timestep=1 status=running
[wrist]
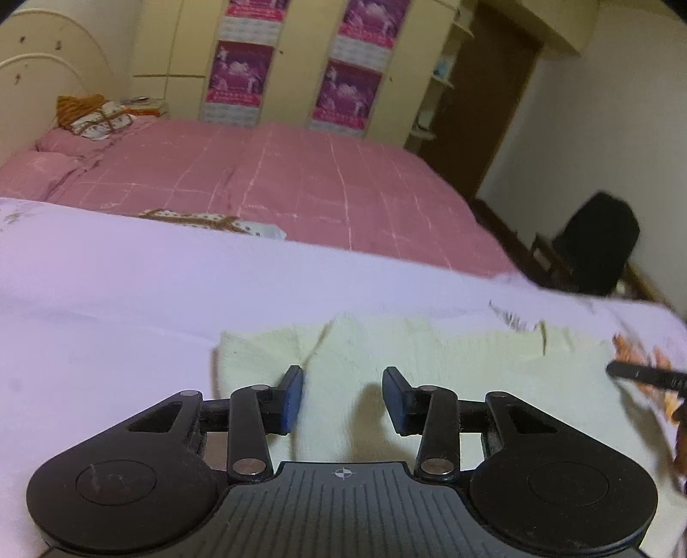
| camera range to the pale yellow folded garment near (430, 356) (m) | 0.18 |
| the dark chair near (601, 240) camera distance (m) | 1.68 |
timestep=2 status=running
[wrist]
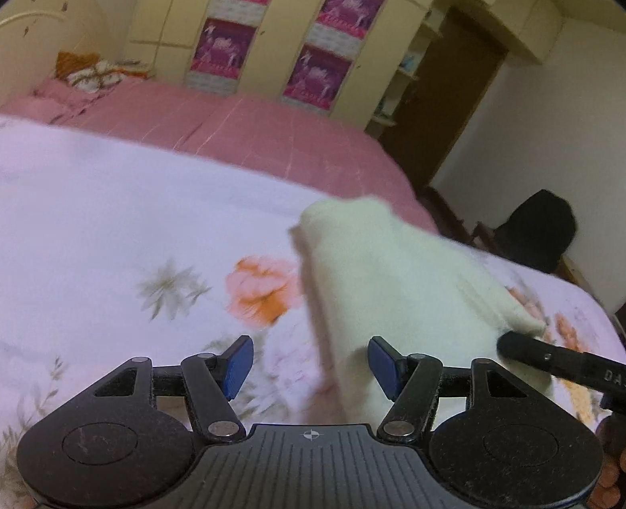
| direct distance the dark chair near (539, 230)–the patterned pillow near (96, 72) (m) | 3.01 |
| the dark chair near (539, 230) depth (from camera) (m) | 1.78 |
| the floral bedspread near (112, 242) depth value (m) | 0.17 |
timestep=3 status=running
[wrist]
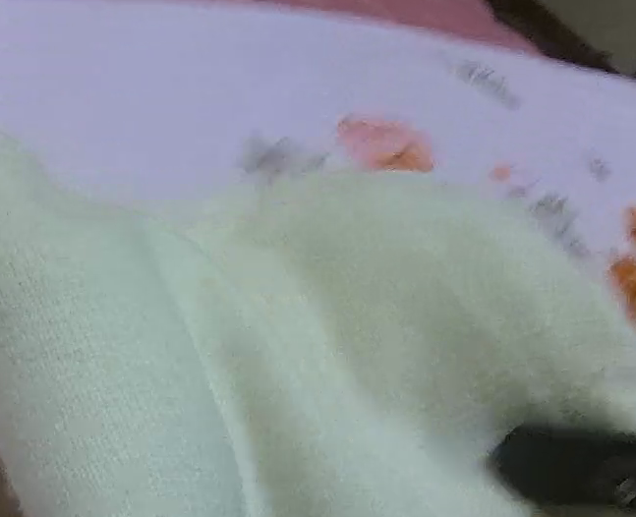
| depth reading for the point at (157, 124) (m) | 0.34 |
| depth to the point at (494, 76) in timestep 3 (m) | 0.51 |
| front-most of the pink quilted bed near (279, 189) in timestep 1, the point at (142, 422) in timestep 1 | point at (142, 422) in timestep 1 |
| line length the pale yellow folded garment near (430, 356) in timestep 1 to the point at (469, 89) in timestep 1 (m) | 3.11 |
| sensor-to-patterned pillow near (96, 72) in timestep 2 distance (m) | 1.01 |
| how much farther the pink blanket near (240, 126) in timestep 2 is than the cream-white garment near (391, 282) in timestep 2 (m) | 0.93 |
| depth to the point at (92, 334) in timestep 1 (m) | 0.14 |
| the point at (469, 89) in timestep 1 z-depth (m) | 2.33 |
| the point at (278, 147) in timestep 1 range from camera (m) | 1.18 |
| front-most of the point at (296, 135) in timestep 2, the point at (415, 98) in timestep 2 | point at (296, 135) in timestep 2 |
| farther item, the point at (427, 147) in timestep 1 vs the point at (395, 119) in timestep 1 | point at (427, 147) in timestep 1 |
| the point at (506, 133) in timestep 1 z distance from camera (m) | 2.70 |
